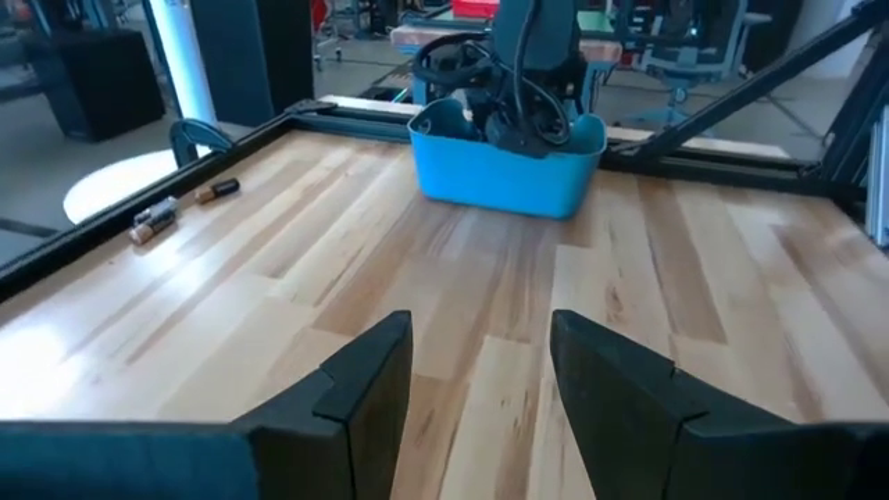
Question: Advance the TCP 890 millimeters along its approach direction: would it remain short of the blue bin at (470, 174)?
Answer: no

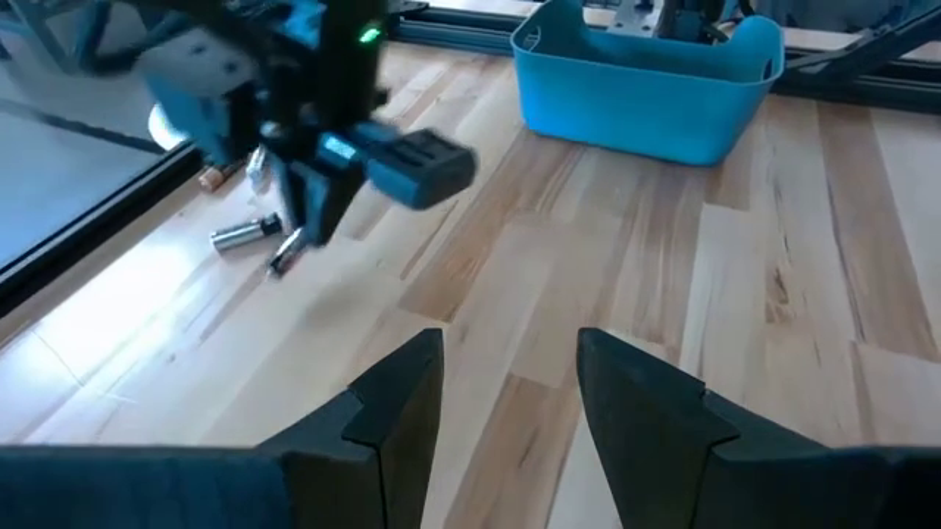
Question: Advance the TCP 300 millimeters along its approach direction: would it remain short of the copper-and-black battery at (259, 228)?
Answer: no

